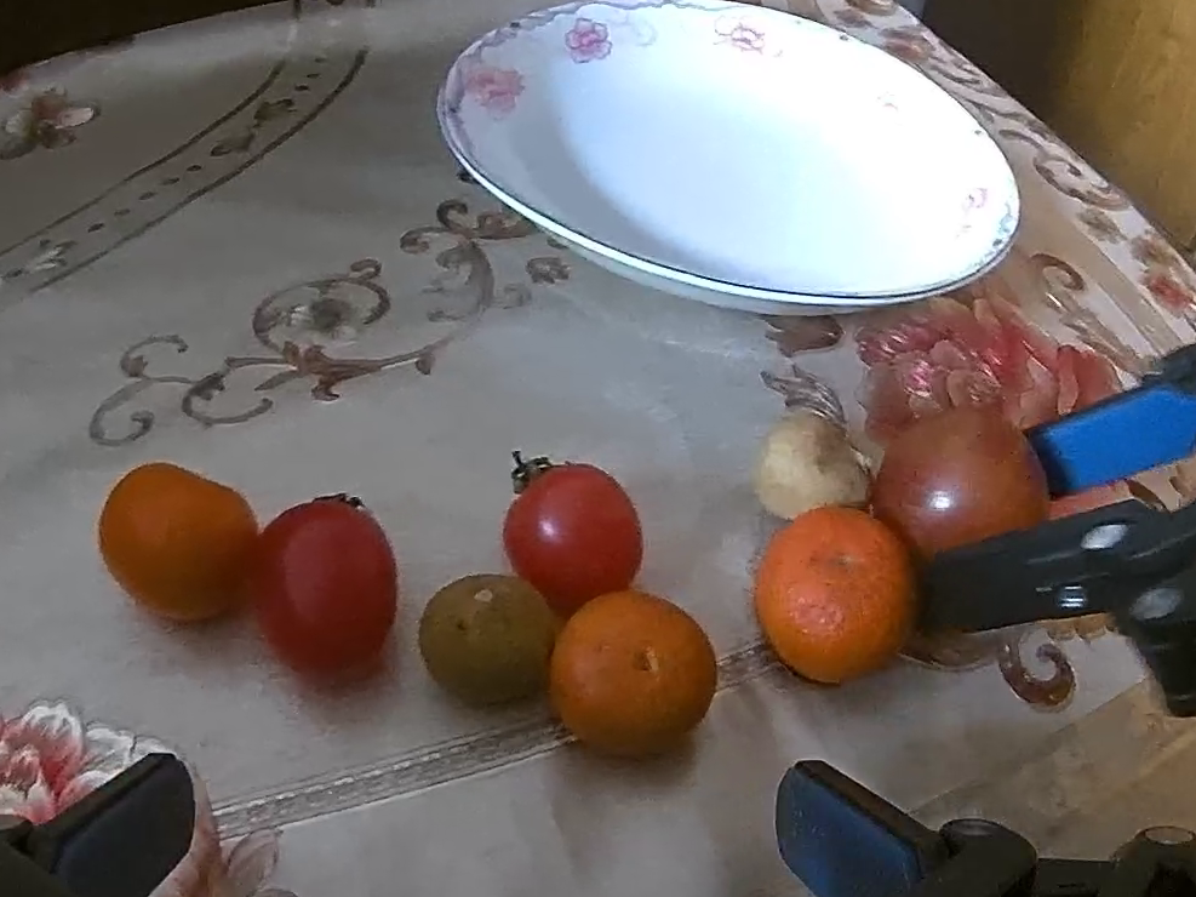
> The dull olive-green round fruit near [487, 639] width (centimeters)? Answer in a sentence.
The estimated width of the dull olive-green round fruit near [487, 639] is 2.5 cm.
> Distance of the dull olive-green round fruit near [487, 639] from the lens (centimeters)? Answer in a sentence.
Measured from the camera, the dull olive-green round fruit near [487, 639] is 16.6 cm away.
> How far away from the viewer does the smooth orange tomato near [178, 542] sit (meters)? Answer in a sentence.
Relative to the camera, the smooth orange tomato near [178, 542] sits at a depth of 0.170 m.
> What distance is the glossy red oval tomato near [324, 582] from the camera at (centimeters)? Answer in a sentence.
The glossy red oval tomato near [324, 582] appears at a camera distance of 16.7 cm.
